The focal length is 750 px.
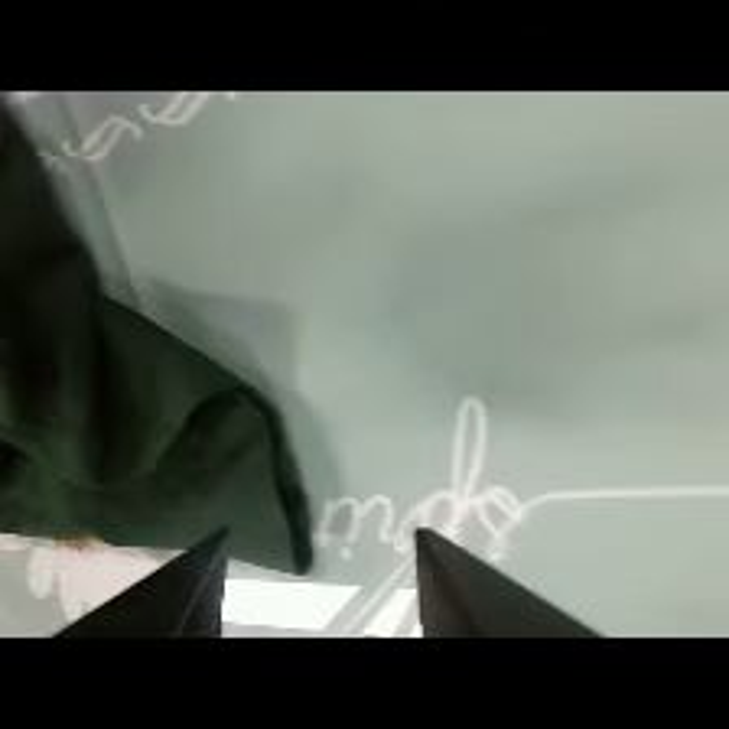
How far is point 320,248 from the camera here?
0.675ft

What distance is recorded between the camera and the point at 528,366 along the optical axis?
187 millimetres

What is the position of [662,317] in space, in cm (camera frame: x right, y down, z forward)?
(7.7, -2.0, 16.7)

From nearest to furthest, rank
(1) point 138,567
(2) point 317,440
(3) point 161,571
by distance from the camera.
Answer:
(3) point 161,571
(2) point 317,440
(1) point 138,567

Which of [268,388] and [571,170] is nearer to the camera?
[571,170]

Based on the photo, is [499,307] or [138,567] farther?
[138,567]

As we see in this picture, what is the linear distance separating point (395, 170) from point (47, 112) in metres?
0.123

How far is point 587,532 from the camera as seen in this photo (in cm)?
19.5

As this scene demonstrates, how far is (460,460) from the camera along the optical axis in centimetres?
20.7

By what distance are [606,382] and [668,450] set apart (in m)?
0.021

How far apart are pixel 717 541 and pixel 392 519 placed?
0.087 meters

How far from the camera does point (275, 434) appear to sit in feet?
0.774

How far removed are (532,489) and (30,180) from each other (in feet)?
0.620

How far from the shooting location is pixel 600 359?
0.177 meters

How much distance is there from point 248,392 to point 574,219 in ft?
0.357

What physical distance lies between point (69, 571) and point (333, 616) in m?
0.141

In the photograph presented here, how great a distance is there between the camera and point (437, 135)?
0.583 feet

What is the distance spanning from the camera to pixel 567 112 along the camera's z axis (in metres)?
0.161

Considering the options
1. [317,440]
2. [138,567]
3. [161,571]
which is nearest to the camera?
[161,571]

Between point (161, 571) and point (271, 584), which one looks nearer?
point (161, 571)

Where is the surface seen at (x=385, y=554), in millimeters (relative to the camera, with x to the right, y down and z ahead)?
(22, 47, 232)

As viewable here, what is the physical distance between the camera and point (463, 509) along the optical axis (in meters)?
0.212

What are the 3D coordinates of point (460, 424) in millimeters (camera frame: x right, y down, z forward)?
(39, 5, 203)
